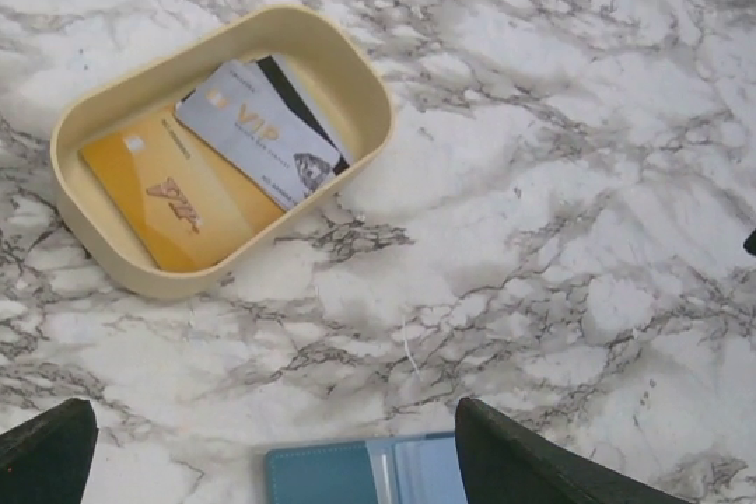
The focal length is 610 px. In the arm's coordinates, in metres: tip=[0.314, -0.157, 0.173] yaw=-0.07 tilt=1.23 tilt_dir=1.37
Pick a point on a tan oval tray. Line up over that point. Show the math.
Tan oval tray: at (179, 284)
Spot straight below the gripper: (164, 476)
Error right in the picture ~ -0.005 m, ignoring height (the point only appears right of the landing spot because of the viewpoint)
Error up in the picture ~ 0.084 m
Picture right, in the arm's axes = (cos(yaw), sin(yaw)) = (cos(-0.07), sin(-0.07)) = (0.998, -0.070)
Picture up, in the arm's axes = (-sin(yaw), cos(yaw)) = (0.070, 0.998)
Move = error right * picture right + error up * picture up = -0.005 * (0.998, -0.070) + 0.084 * (0.070, 0.998) = (0.001, 0.084) m
Target = tip + move = (0.314, -0.157) + (0.001, 0.084) = (0.315, -0.073) m
Length of the move = sqrt(0.001**2 + 0.084**2) = 0.084 m
Already lined up (within 0.02 m)? 0.084 >= 0.02, so no
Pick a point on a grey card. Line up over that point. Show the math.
Grey card: at (256, 126)
Spot straight below the gripper: (164, 476)
Error right in the picture ~ 0.034 m
Error up in the picture ~ 0.194 m
Picture right, in the arm's axes = (cos(yaw), sin(yaw)) = (cos(-0.07), sin(-0.07)) = (0.998, -0.070)
Picture up, in the arm's axes = (-sin(yaw), cos(yaw)) = (0.070, 0.998)
Move = error right * picture right + error up * picture up = 0.034 * (0.998, -0.070) + 0.194 * (0.070, 0.998) = (0.048, 0.191) m
Target = tip + move = (0.314, -0.157) + (0.048, 0.191) = (0.362, 0.034) m
Length of the move = sqrt(0.048**2 + 0.191**2) = 0.197 m
Already lined up (within 0.02 m)? 0.197 >= 0.02, so no
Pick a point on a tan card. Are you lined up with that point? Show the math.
Tan card: at (172, 203)
Spot straight below the gripper: (164, 476)
Error right in the picture ~ -0.009 m
Error up in the picture ~ 0.138 m
Picture right, in the arm's axes = (cos(yaw), sin(yaw)) = (cos(-0.07), sin(-0.07)) = (0.998, -0.070)
Picture up, in the arm's axes = (-sin(yaw), cos(yaw)) = (0.070, 0.998)
Move = error right * picture right + error up * picture up = -0.009 * (0.998, -0.070) + 0.138 * (0.070, 0.998) = (0.001, 0.138) m
Target = tip + move = (0.314, -0.157) + (0.001, 0.138) = (0.315, -0.019) m
Length of the move = sqrt(0.001**2 + 0.138**2) = 0.138 m
Lined up (within 0.02 m)? 0.138 >= 0.02, so no
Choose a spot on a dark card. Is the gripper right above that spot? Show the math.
Dark card: at (293, 105)
Spot straight below the gripper: (164, 476)
Error right in the picture ~ 0.056 m
Error up in the picture ~ 0.215 m
Picture right, in the arm's axes = (cos(yaw), sin(yaw)) = (cos(-0.07), sin(-0.07)) = (0.998, -0.070)
Picture up, in the arm's axes = (-sin(yaw), cos(yaw)) = (0.070, 0.998)
Move = error right * picture right + error up * picture up = 0.056 * (0.998, -0.070) + 0.215 * (0.070, 0.998) = (0.071, 0.211) m
Target = tip + move = (0.314, -0.157) + (0.071, 0.211) = (0.385, 0.054) m
Length of the move = sqrt(0.071**2 + 0.211**2) = 0.223 m
Lined up (within 0.02 m)? 0.223 >= 0.02, so no
